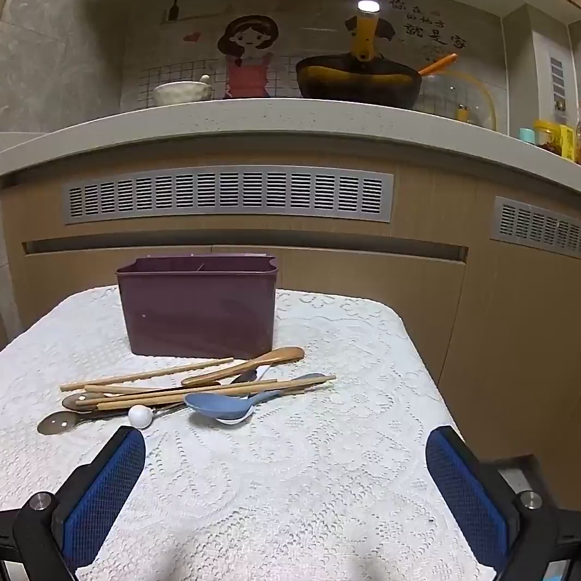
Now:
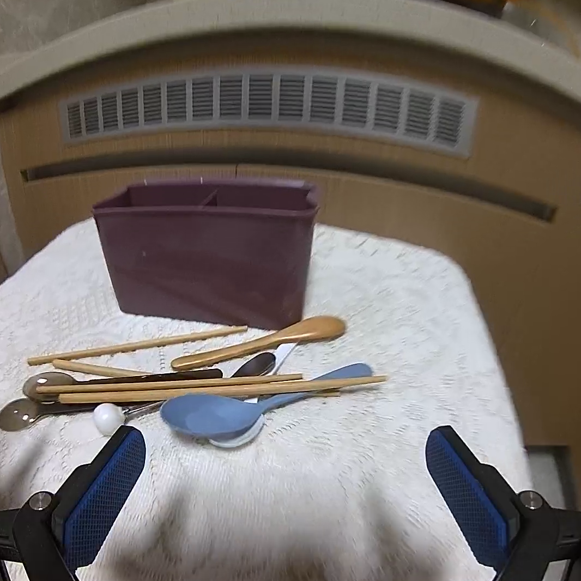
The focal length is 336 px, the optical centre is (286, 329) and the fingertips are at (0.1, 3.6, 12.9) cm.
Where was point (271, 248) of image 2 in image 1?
[247, 299]
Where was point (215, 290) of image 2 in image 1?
[207, 335]
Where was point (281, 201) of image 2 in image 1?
[251, 267]
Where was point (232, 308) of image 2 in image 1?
[220, 348]
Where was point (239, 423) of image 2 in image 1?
[237, 409]
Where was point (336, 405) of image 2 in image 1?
[302, 398]
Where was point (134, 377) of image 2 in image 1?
[155, 390]
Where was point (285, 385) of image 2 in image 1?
[266, 385]
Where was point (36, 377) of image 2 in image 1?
[73, 396]
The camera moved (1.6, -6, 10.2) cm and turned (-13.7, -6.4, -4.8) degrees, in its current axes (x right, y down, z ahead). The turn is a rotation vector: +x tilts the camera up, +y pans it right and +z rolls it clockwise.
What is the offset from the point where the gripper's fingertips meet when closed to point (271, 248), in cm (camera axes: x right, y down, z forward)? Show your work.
In image 1: (247, 299)
Lens distortion: small
Without the rotation = (247, 299) rotated by (13.7, 6.4, 4.8) degrees = (290, 213)
Shift in y = 213 - 248 = -35 px
Pixels from centre = 213 - 329 = -116 px
Depth = (focal length * move down - pixels from centre * move ahead) / shift = (336 * (-6) - (-116) * 10.2) / (-35) = (-2016 - (-1183.2)) / (-35) = -832.8 / (-35) = 23.8 cm
Right of the camera: about -1.1 cm
Down from the camera: about -6.0 cm
From the fingertips = (right, down, depth) - fingertips = (-1.1, -6.0, 23.8) - (0.1, 3.6, 12.9) = (-1.2, -9.6, 10.9) cm
If I closed now, would that point be between the fingertips? no
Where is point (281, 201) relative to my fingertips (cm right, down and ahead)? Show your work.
In image 1: (251, 267)
Lens distortion: too large to triangulate
Depth: about 28.3 cm
Right of the camera: about -0.4 cm
Down from the camera: about -11.4 cm
From the fingertips = (right, down, depth) - fingertips = (-0.4, -11.4, 28.3) - (0.1, 3.6, 12.9) = (-0.5, -15.0, 15.4) cm
If I closed now, would that point be between the fingertips? no
